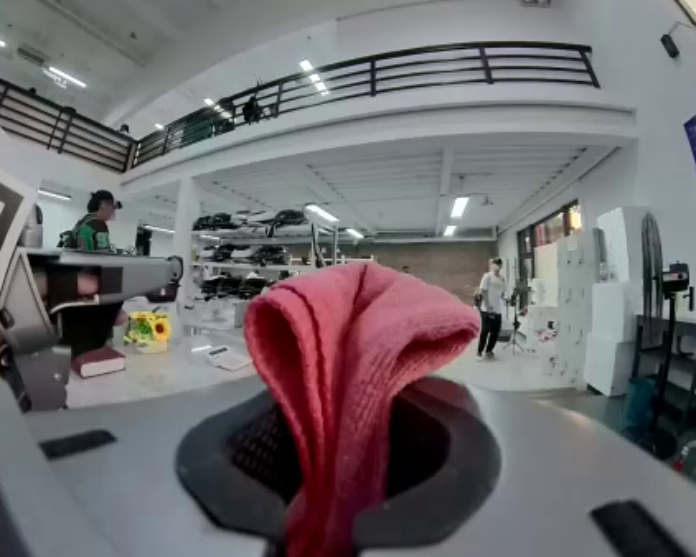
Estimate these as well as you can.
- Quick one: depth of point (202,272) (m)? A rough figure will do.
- 3.2 meters
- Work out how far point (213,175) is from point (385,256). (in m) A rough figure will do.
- 4.1 meters
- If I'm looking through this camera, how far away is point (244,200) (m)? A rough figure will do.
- 4.5 meters
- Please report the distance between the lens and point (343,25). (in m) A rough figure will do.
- 2.6 meters
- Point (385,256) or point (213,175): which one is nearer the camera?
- Point (213,175)
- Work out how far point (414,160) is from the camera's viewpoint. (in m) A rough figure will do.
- 2.9 meters
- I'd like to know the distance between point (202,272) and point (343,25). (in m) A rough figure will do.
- 4.2 meters
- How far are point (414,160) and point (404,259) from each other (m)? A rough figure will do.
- 3.1 meters
